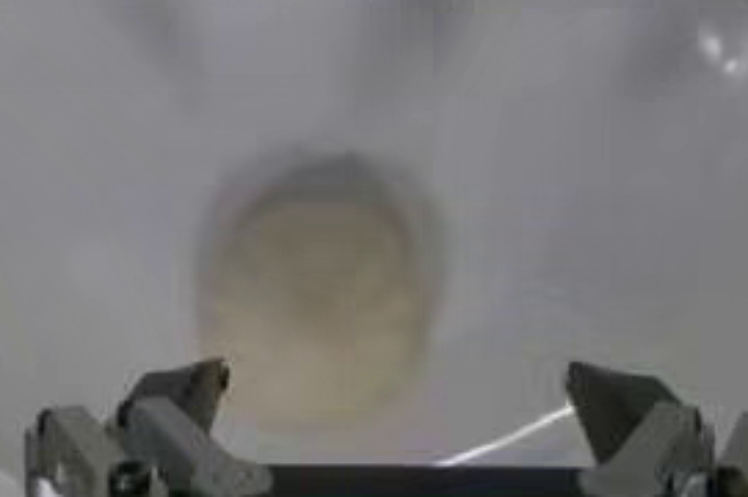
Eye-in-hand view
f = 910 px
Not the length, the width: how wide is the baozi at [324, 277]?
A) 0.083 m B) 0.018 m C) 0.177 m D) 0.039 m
A
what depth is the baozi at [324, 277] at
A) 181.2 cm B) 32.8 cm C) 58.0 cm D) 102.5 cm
B
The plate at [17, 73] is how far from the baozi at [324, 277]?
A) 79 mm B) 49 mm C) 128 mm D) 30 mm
C
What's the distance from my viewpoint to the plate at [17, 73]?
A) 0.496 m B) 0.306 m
B
